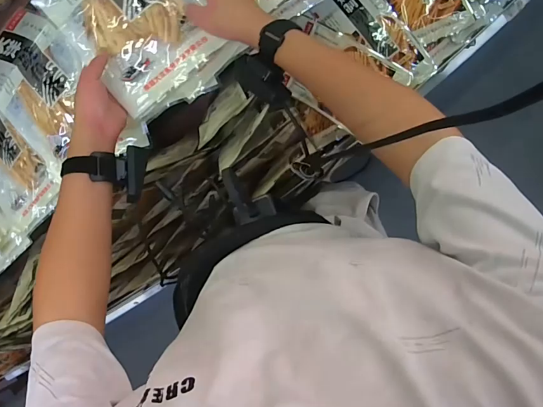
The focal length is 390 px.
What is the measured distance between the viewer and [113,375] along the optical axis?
1.001 feet

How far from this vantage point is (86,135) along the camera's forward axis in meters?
0.418

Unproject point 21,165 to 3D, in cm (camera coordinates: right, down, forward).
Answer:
(-46.9, -7.4, 62.7)

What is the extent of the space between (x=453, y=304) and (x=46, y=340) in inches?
13.44

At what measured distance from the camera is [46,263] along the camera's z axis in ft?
1.163

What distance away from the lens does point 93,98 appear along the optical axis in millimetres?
433

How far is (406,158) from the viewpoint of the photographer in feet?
1.169

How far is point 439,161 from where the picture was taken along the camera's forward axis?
1.045 feet

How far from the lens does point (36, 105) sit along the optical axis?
21.47 inches

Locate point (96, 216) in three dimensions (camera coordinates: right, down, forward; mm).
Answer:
(-189, 15, 394)

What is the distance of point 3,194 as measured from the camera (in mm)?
650

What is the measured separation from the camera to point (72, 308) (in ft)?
1.122

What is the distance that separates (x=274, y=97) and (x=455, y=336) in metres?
0.304

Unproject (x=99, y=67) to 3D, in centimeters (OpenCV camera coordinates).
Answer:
(-21.2, -17.8, 44.2)

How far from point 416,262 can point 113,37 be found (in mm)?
457
